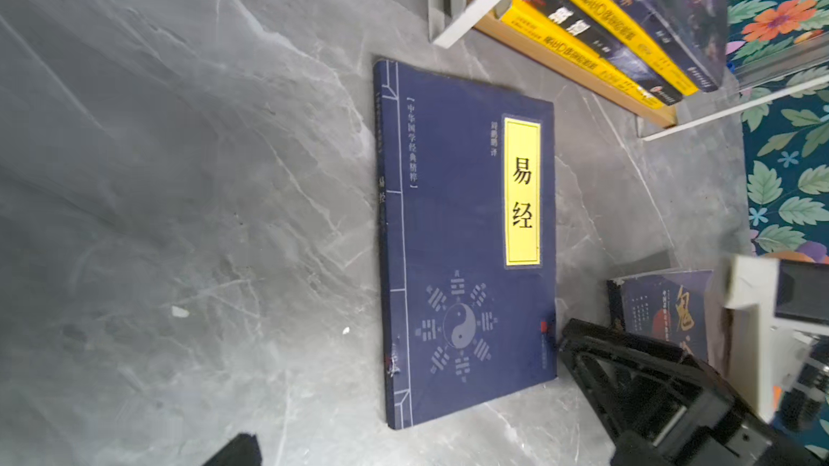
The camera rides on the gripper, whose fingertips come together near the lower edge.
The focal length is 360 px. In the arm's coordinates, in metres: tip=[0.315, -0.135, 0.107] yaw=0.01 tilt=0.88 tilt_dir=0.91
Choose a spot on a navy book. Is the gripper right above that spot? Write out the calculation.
Navy book: pixel (462, 256)
Spot straight below the gripper: (311, 396)
Offset right in the image ≈ 0.085 m
Offset up in the image ≈ 0.068 m
Image right, in the arm's axes = (cos(yaw), sin(yaw)) = (cos(0.01), sin(0.01)) = (1.000, 0.010)
Image up, in the arm's axes = (-sin(yaw), cos(yaw)) = (-0.010, 1.000)
Move = offset right * image right + offset up * image up = 0.085 * (1.000, 0.010) + 0.068 * (-0.010, 1.000) = (0.084, 0.069) m
Goal = tip + move = (0.315, -0.135) + (0.084, 0.069) = (0.399, -0.066) m
Length of the move = sqrt(0.084^2 + 0.069^2) = 0.109 m
Lined up (within 0.02 m)? 0.109 >= 0.02, so no
